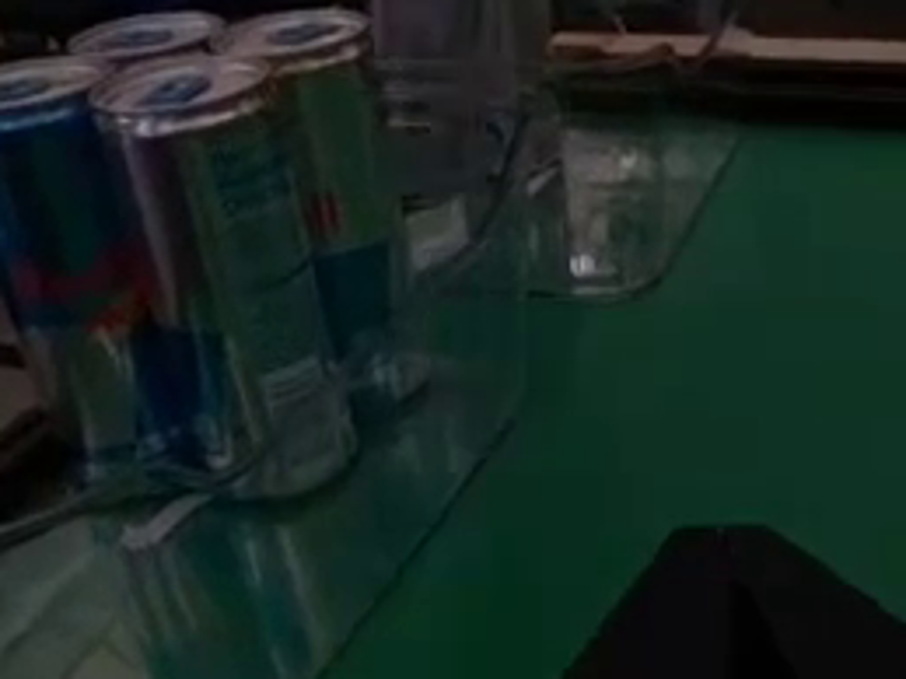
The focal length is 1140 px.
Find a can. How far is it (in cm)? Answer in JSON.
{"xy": [183, 110], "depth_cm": 31.8}
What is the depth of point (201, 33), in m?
0.374
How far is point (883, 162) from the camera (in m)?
0.596
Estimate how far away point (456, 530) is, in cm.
36.5
